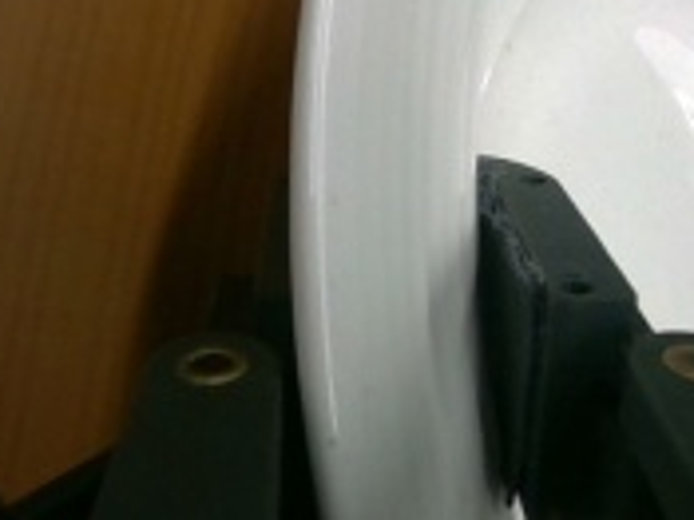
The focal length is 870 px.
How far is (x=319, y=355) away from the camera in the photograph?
0.072 metres

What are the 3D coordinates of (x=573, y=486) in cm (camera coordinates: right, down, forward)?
(2.0, 2.0, 7.9)

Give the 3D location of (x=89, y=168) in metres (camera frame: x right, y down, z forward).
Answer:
(-0.033, -0.012, 0.111)

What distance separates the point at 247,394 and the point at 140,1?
7.0 centimetres

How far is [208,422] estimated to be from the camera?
65 millimetres

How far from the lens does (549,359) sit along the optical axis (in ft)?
0.247

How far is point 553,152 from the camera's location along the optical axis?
0.495 feet

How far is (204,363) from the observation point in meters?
0.074

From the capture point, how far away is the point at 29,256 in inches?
4.14

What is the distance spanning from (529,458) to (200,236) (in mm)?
58

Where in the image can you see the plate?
[692,61]

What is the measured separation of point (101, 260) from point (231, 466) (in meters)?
0.057

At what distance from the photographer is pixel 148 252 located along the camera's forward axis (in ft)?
0.375

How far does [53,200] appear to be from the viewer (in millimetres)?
108
